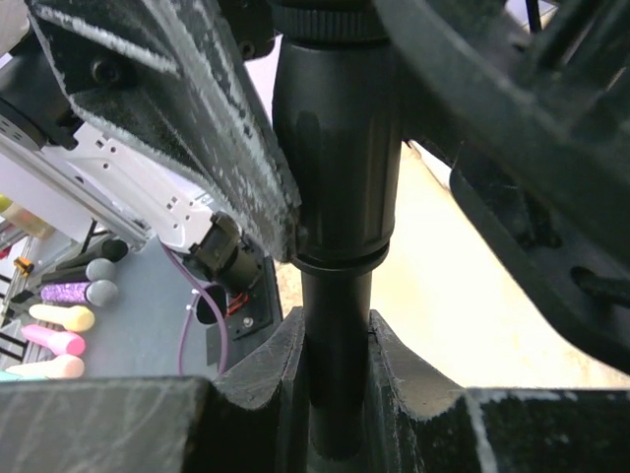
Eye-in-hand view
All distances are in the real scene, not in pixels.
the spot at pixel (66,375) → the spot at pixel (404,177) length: 65.0 cm
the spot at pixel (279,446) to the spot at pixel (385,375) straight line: 3.0 cm
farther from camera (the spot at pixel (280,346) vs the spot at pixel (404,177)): the spot at pixel (404,177)
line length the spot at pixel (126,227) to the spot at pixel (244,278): 39.4 cm
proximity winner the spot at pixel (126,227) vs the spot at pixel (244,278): the spot at pixel (244,278)
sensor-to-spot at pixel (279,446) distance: 6.3 cm
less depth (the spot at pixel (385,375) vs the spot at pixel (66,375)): the spot at pixel (385,375)
